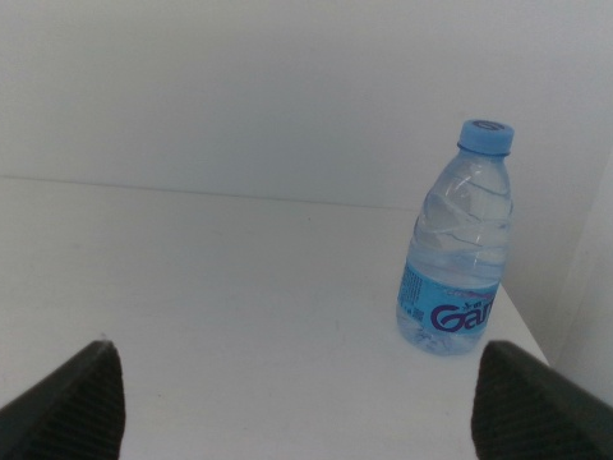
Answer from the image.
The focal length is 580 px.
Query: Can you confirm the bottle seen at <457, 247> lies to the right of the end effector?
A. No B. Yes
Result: B
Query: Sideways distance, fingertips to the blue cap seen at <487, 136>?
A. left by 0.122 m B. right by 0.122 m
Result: B
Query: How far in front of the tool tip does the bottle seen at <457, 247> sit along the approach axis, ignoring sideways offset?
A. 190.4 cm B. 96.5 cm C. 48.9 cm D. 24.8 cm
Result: D
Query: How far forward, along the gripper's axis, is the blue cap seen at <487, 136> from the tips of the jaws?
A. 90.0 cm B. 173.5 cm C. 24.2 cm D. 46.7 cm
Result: C
